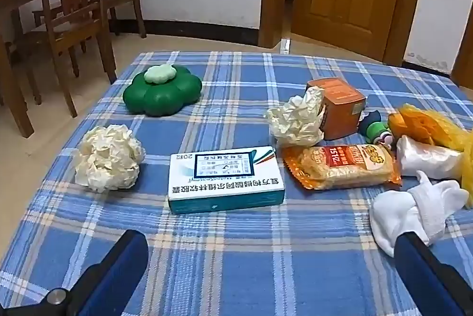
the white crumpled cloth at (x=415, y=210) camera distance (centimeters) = 19
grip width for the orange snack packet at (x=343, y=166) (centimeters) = 4
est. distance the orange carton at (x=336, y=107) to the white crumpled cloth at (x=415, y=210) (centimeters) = 12
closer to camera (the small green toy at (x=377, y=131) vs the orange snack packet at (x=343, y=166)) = orange snack packet
